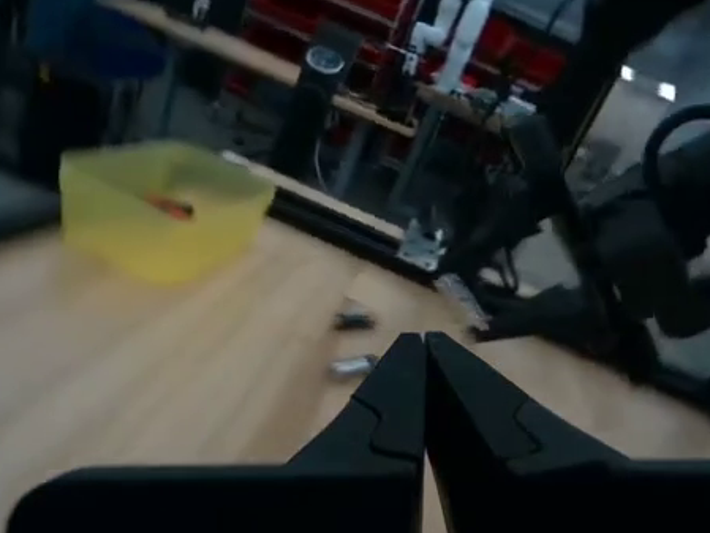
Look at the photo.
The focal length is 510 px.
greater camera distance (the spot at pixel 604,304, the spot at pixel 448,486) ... the spot at pixel 604,304
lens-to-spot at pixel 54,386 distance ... 298 mm
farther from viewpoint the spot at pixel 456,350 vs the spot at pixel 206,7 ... the spot at pixel 206,7
